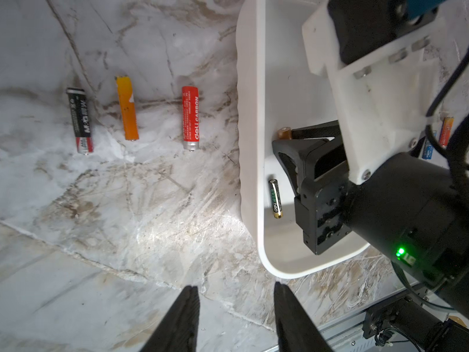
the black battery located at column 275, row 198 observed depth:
22.1 cm.
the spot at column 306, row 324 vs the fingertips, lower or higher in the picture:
Lower.
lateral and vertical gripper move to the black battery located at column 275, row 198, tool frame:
4.2 cm right / 2.6 cm down.
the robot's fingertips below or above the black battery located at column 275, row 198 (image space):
Below.
